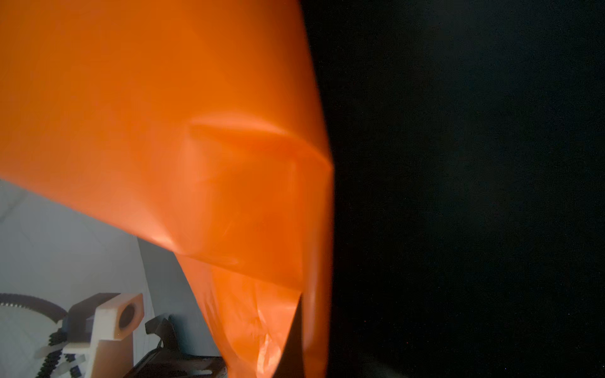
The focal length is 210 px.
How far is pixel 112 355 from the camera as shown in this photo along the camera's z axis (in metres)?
0.193

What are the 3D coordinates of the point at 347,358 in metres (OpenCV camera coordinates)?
(0.015, 0.060, 0.077)

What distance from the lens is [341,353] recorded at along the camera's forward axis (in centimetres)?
7.6

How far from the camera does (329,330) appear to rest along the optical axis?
0.078 metres

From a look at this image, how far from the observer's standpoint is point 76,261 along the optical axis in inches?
22.33

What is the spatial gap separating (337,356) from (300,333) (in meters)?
0.014

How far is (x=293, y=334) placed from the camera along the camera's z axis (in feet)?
0.229

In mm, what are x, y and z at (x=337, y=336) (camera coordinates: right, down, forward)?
(14, 61, 90)

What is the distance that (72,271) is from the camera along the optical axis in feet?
1.836

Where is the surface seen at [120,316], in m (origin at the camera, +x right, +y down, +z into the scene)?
(-0.177, 0.119, 0.203)

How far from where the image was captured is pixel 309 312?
80 mm

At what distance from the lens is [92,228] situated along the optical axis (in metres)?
0.599

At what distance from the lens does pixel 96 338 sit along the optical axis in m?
0.188
